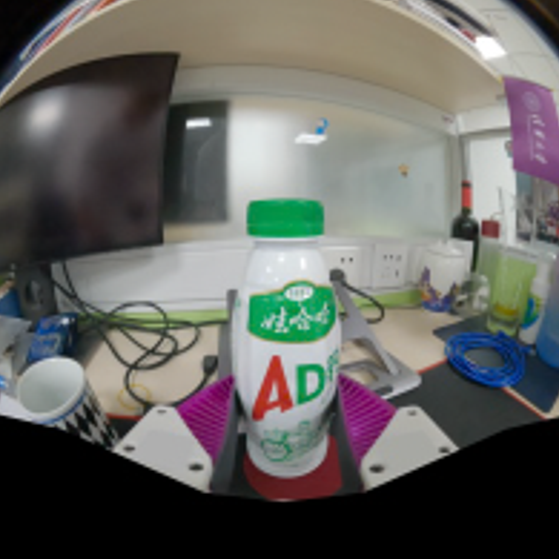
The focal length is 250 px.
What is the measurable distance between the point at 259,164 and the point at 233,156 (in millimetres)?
48

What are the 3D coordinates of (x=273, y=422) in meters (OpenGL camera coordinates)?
(-0.003, -0.068, -0.106)

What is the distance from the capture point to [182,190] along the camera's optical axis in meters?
0.384

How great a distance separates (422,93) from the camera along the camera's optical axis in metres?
0.347

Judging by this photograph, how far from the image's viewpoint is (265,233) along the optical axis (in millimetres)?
99

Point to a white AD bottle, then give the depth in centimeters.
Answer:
(290, 356), 9.8 centimeters

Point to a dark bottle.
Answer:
(465, 236)

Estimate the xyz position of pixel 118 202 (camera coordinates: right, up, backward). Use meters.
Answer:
(-0.221, 0.104, -0.279)

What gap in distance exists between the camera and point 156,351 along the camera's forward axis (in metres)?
0.328

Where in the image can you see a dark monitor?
(78, 150)

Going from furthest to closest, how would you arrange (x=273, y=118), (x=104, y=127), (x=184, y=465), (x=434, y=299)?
(x=434, y=299), (x=273, y=118), (x=104, y=127), (x=184, y=465)

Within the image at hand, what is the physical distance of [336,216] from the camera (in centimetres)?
45.9

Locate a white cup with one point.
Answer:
[50,391]

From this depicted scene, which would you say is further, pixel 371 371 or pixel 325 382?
pixel 371 371

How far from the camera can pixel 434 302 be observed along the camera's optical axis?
40.9 centimetres

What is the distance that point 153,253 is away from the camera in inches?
14.59

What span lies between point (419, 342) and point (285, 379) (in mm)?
330

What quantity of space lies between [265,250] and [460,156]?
0.655 metres

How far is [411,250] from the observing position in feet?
1.528

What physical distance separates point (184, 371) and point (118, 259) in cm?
22.1

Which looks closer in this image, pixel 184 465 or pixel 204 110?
pixel 184 465

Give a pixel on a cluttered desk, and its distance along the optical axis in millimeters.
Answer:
[422,385], 246 millimeters
